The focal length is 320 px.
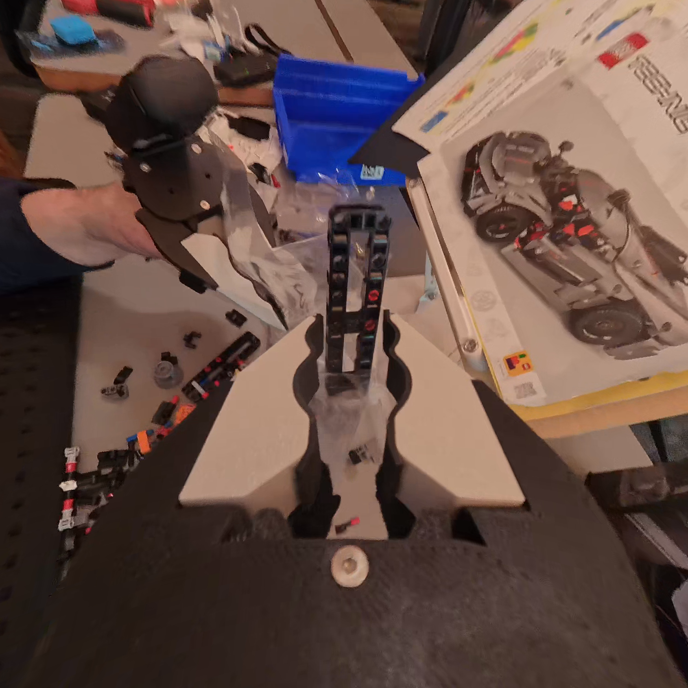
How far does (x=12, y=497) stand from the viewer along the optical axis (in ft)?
0.912

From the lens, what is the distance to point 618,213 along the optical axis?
21.5 centimetres

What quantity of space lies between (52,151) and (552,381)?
2.368ft

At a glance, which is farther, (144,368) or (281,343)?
(144,368)

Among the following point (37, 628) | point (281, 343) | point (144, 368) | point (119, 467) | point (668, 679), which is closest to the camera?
point (668, 679)

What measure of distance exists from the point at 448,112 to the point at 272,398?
41.7 centimetres

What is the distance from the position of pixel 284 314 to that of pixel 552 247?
21.4cm

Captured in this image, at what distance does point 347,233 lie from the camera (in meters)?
0.125

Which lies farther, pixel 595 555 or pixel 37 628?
pixel 37 628

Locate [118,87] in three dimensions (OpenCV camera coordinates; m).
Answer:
(-0.118, -0.134, 0.172)

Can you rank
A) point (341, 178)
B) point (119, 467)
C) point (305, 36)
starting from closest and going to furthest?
point (119, 467), point (341, 178), point (305, 36)

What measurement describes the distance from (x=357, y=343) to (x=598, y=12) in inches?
16.06

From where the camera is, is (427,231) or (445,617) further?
(427,231)

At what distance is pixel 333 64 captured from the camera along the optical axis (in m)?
0.584

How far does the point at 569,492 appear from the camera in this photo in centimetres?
6.3

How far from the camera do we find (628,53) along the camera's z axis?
9.11 inches

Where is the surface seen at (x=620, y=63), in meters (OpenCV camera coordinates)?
(0.207, -0.209, 0.232)

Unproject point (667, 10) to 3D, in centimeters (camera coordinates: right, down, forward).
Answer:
(26.3, -27.1, 25.2)

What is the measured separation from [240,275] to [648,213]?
0.957 feet

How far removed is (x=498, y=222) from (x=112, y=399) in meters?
0.420

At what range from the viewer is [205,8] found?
691mm

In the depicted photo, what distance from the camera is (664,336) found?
181 millimetres

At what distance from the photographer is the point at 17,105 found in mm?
1601
